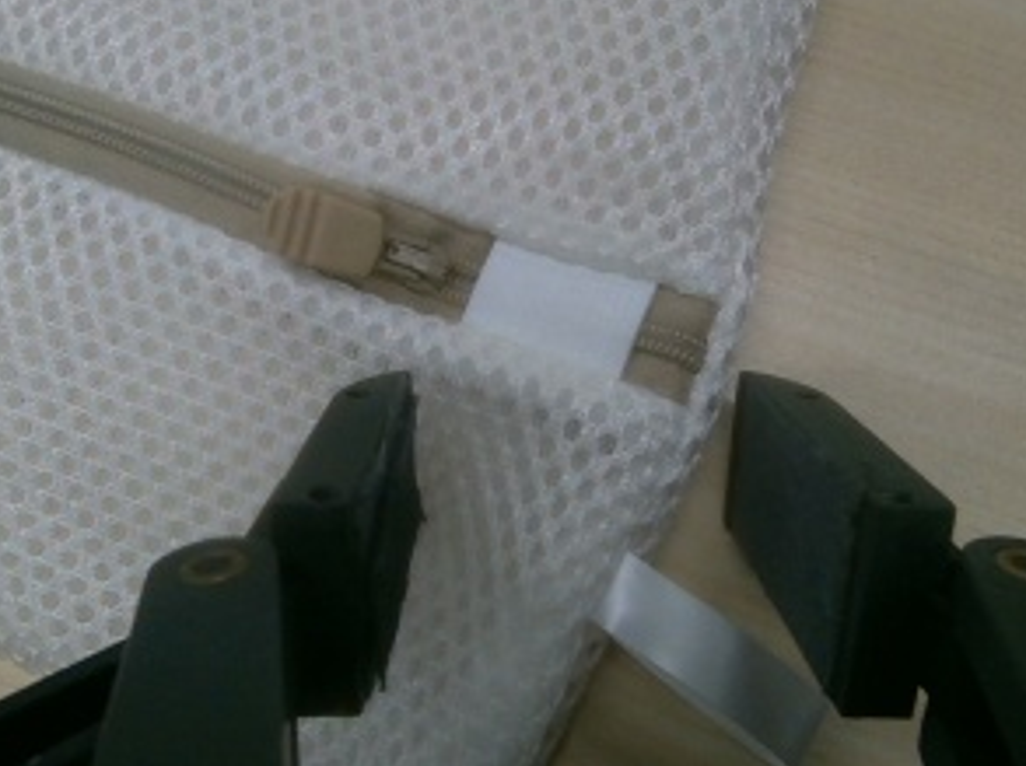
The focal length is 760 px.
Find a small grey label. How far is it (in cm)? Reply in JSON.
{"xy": [709, 655], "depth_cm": 9.5}
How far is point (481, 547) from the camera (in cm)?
9.8
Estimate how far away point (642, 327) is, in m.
0.10
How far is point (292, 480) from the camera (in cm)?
7.2
